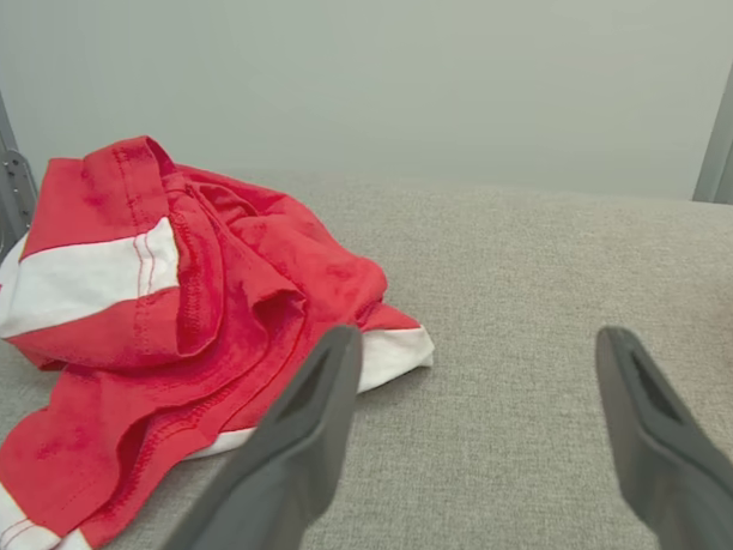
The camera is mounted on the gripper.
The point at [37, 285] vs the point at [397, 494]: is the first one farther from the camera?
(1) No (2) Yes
2
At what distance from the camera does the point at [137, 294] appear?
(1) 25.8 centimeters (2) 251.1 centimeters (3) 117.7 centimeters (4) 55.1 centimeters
1
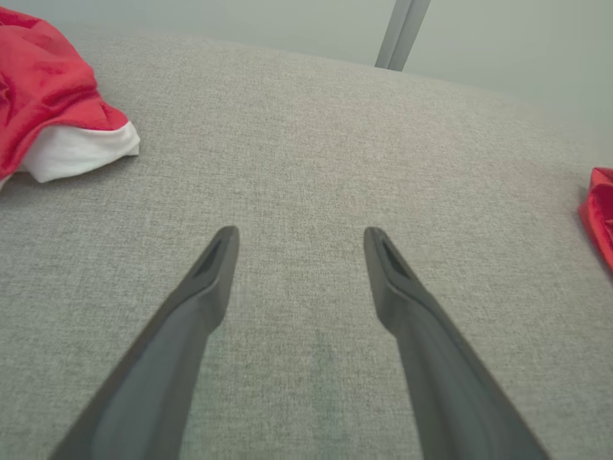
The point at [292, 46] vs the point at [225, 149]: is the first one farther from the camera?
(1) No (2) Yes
2
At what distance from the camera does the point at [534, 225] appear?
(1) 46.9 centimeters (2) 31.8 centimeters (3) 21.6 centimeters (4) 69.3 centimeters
3
